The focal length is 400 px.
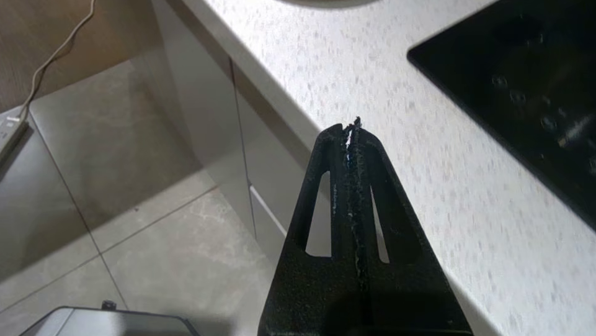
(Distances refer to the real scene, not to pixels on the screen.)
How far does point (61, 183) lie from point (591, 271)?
126.8cm

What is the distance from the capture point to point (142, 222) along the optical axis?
1126 millimetres

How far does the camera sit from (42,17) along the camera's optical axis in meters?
1.490

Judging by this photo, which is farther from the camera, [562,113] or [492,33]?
[492,33]

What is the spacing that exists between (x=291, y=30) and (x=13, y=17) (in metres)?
1.611

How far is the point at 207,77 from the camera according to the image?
576 mm

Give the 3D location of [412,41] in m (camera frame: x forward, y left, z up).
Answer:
(0.338, -0.098, 0.108)

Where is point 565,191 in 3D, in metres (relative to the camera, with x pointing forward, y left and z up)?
(0.265, -0.181, -0.016)

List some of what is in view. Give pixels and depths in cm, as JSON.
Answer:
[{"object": "black cooktop", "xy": [559, 108], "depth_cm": 30.1}]

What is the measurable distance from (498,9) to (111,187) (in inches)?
43.59

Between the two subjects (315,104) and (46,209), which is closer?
(315,104)

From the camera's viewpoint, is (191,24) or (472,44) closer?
(472,44)

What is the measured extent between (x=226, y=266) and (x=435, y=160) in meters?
0.889

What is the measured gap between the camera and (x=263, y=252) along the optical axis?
108.3 cm

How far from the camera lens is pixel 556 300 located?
0.234 meters

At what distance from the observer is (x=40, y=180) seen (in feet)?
3.846

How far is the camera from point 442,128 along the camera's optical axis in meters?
0.294

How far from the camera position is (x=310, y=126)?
30.0cm
